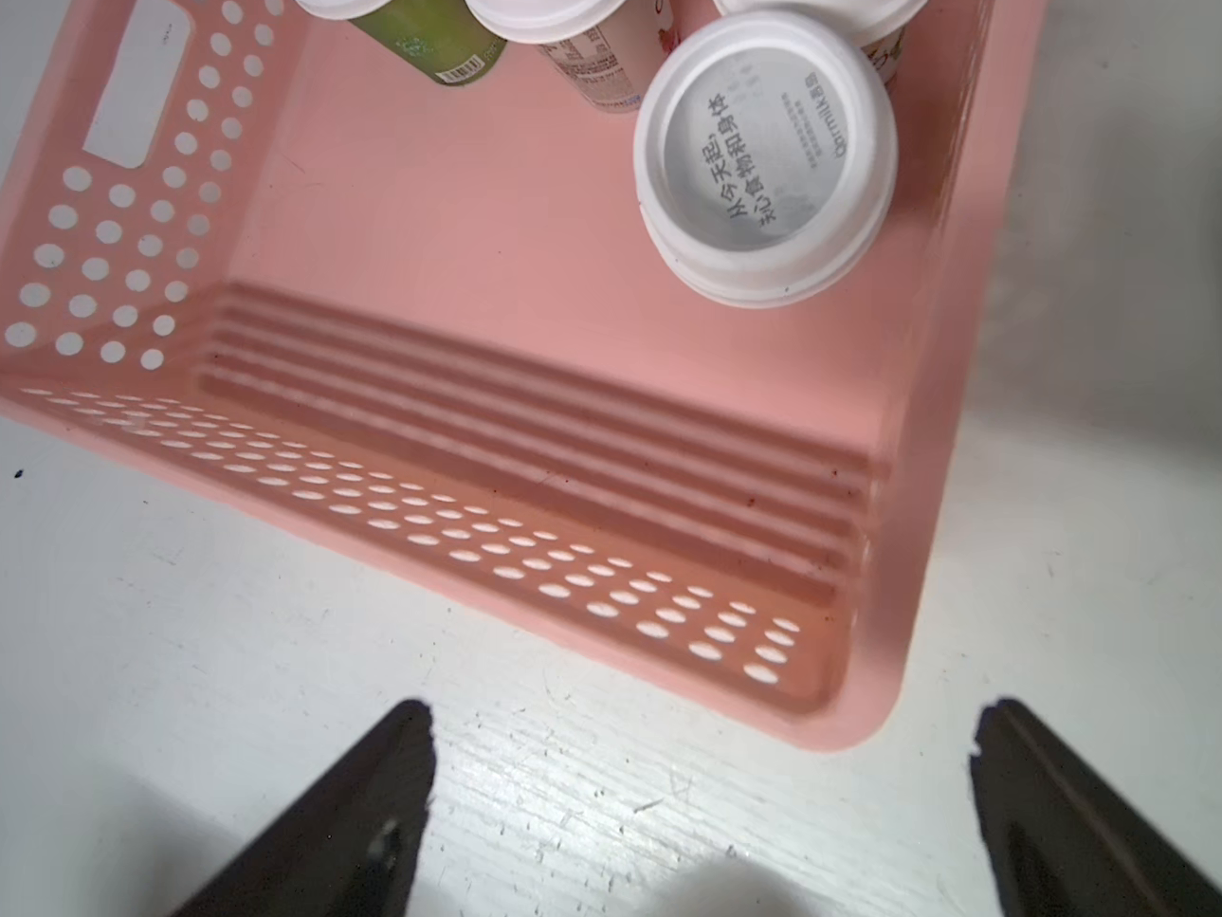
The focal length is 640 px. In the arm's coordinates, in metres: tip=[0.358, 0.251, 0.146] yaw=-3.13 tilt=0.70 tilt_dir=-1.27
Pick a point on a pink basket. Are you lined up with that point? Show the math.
Pink basket: pixel (361, 315)
Where the gripper would land, going straight down: (780, 624)
Offset right in the picture ≈ -0.189 m
Offset up in the picture ≈ 0.107 m
Picture right, in the arm's axes = (cos(yaw), sin(yaw)) = (cos(-3.13), sin(-3.13)) = (-1.000, -0.012)
Picture up, in the arm's axes = (-sin(yaw), cos(yaw)) = (0.012, -1.000)
Move = offset right × picture right + offset up × picture up = -0.189 × (-1.000, -0.012) + 0.107 × (0.012, -1.000) = (0.190, -0.105) m
Goal = tip + move = (0.358, 0.251) + (0.190, -0.105) = (0.548, 0.146) m
Length of the move = √(0.190² + (-0.105)²) = 0.217 m
Lined up (within 0.02 m)? 0.217 ≥ 0.02, so no
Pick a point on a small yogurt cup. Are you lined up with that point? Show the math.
Small yogurt cup: pixel (766, 125)
Where the gripper would land, going straight down: (780, 624)
Offset right in the picture ≈ 0.003 m
Offset up in the picture ≈ 0.123 m
Picture right, in the arm's axes = (cos(yaw), sin(yaw)) = (cos(-3.13), sin(-3.13)) = (-1.000, -0.012)
Picture up, in the arm's axes = (-sin(yaw), cos(yaw)) = (0.012, -1.000)
Move = offset right × picture right + offset up × picture up = 0.003 × (-1.000, -0.012) + 0.123 × (0.012, -1.000) = (-0.002, -0.123) m
Goal = tip + move = (0.358, 0.251) + (-0.002, -0.123) = (0.356, 0.128) m
Length of the move = √((-0.002)² + (-0.123)²) = 0.123 m
Lined up (within 0.02 m)? 0.123 ≥ 0.02, so no
